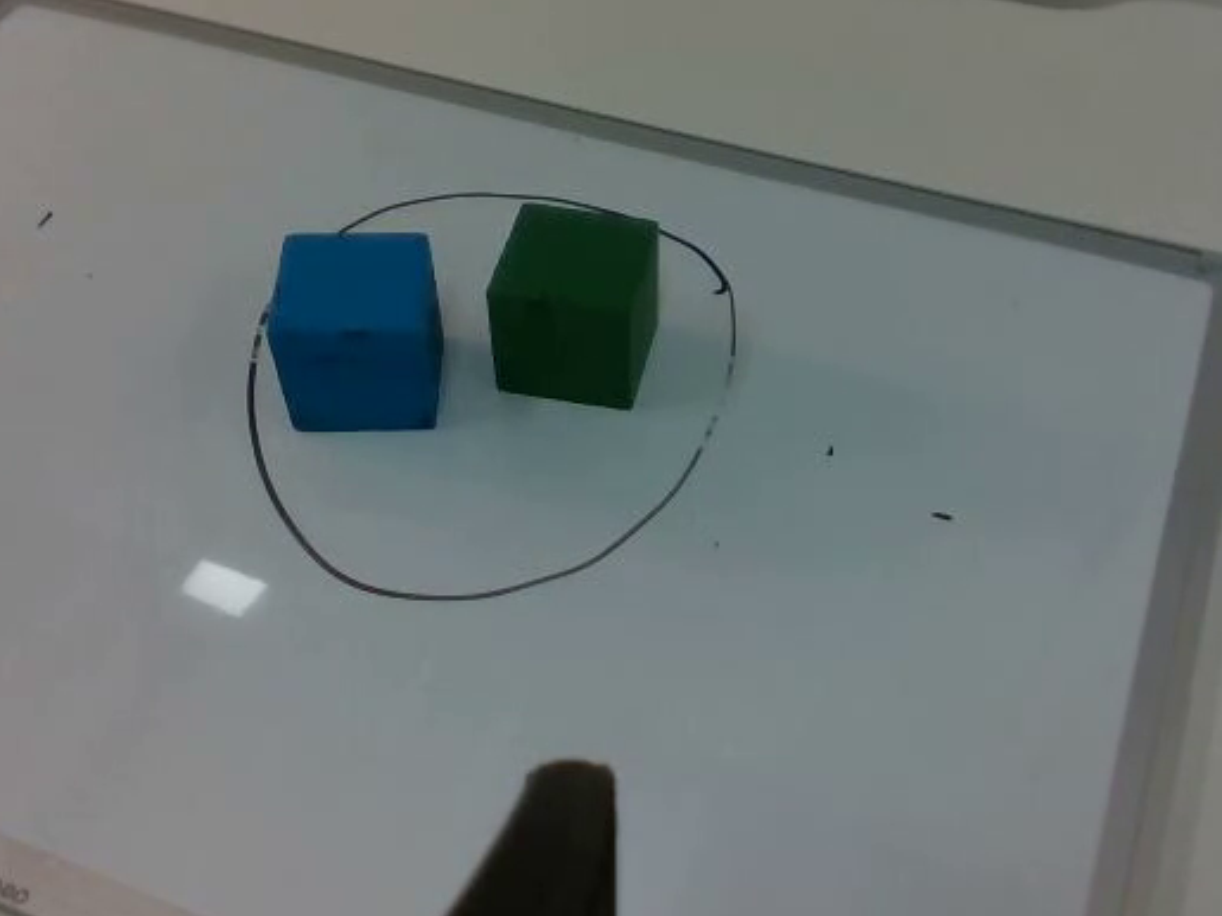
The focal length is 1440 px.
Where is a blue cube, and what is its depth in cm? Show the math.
Position in the image: (359, 333)
Edge pixels: (354, 236), (354, 430)
Size in pixels = 430 - 236 = 194 px
True size ~ 6.6 cm
Distance = focal length * true size / size in pixels = 1440 * 6.6 / 194 = 49.0 cm
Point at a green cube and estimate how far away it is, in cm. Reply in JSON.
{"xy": [575, 304], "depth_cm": 47.3}
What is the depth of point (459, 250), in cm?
57.0
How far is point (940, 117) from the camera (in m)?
0.63
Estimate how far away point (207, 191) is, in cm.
59.8
